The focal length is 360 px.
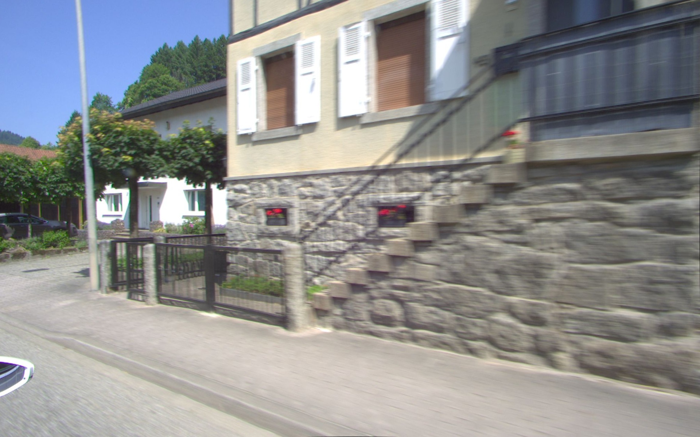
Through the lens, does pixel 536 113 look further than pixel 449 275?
No

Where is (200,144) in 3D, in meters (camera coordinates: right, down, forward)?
(-3.82, -1.97, 9.11)

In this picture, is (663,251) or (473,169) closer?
(663,251)

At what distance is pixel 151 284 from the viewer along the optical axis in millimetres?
6329

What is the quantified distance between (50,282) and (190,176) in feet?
13.4

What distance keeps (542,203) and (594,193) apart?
393 mm

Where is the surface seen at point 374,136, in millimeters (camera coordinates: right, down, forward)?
(374, -1304, 5482)

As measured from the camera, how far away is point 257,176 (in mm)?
6783

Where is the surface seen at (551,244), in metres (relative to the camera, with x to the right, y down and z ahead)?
(1.80, 0.17, 3.21)

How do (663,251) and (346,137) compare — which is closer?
(663,251)

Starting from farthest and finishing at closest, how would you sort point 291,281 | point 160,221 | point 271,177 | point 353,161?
point 160,221
point 271,177
point 353,161
point 291,281

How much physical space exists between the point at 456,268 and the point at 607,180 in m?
1.47

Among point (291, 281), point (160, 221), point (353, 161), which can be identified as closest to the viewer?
point (291, 281)

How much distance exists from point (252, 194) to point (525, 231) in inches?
198

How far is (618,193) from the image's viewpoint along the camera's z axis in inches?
115

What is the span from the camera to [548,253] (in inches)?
127

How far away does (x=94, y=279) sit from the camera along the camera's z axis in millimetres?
7458

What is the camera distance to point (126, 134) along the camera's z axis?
765 centimetres

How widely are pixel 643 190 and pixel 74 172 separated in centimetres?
1033

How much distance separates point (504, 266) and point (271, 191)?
4453 millimetres

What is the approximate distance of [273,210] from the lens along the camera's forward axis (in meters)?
6.78

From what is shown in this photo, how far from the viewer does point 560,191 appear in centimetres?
316

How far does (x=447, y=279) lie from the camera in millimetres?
3704
